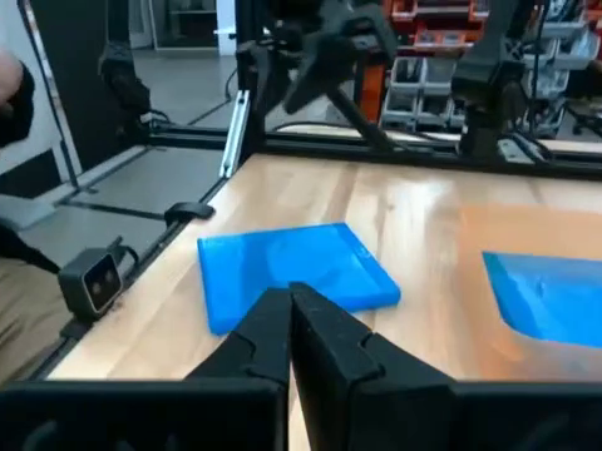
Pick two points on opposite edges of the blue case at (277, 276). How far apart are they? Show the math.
True span ≈ 17.1 cm
Edges: (203, 287), (377, 262)
Span in the image = √((377 - 203)² + (287 - 262)²) = 176 px
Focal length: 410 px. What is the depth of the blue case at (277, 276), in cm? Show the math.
Distance from the camera = focal length · true span / span in the image = 410 · 17.1 / 176 = 39.8 cm
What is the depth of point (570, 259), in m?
0.370
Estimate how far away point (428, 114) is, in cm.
208.4
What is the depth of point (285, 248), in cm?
43.0
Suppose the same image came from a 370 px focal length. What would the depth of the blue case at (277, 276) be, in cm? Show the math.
Distance from the camera = focal length · true span / span in the image = 370 · 17.1 / 176 = 35.9 cm
